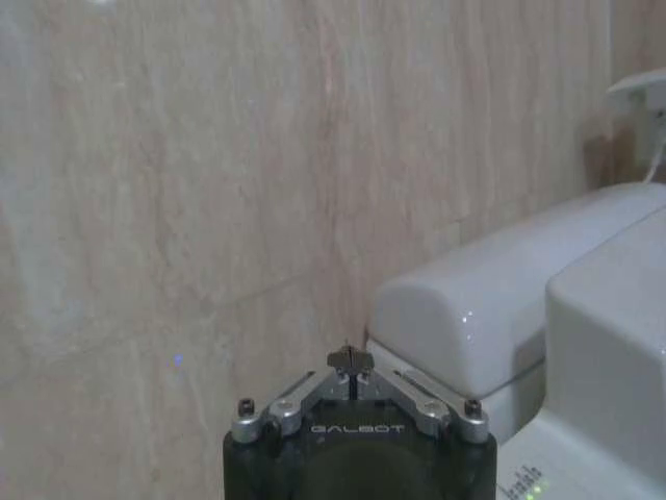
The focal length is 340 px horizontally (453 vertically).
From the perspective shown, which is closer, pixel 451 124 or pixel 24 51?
pixel 24 51

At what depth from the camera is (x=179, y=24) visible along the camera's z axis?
1.024 ft

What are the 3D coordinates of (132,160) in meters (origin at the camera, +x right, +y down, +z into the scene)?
(-0.183, -0.065, 0.299)

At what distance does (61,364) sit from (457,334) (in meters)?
0.334

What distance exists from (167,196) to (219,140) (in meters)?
0.064

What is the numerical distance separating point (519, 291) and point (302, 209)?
0.746ft

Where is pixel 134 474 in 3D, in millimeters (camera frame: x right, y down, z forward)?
(-186, 148, 306)

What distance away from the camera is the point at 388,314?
0.369 metres

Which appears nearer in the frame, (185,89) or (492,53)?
(185,89)

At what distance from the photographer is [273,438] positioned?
0.420 ft

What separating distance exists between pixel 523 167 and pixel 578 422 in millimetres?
430

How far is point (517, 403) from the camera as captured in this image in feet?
0.991

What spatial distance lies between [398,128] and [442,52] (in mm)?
119

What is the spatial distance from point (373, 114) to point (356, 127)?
0.029 metres

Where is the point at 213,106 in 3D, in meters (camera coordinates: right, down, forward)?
(-0.122, -0.112, 0.330)

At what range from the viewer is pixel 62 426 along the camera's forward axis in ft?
0.922

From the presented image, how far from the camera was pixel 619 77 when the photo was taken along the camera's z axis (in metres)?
0.695

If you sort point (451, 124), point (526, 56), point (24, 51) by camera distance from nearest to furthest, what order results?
point (24, 51)
point (451, 124)
point (526, 56)

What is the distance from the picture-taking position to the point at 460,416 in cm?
13.0

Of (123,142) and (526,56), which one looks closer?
(123,142)

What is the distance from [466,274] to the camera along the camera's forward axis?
32.6 centimetres

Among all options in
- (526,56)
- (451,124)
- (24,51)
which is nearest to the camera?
(24,51)

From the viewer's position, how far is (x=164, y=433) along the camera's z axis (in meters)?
0.318
